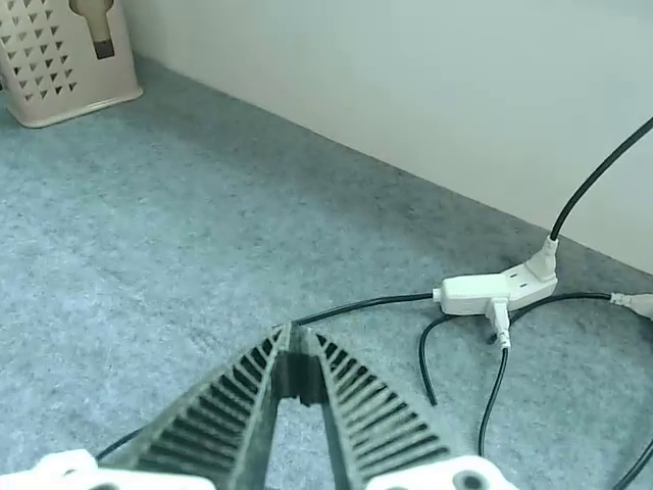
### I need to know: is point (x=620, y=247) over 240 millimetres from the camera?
Yep.

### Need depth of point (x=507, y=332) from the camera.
About 331 millimetres.

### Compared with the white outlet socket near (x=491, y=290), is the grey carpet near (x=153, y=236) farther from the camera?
Yep.

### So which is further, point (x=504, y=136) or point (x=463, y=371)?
Point (x=504, y=136).

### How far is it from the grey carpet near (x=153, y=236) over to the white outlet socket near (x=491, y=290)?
About 286 millimetres.

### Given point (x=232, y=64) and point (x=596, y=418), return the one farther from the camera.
Point (x=232, y=64).

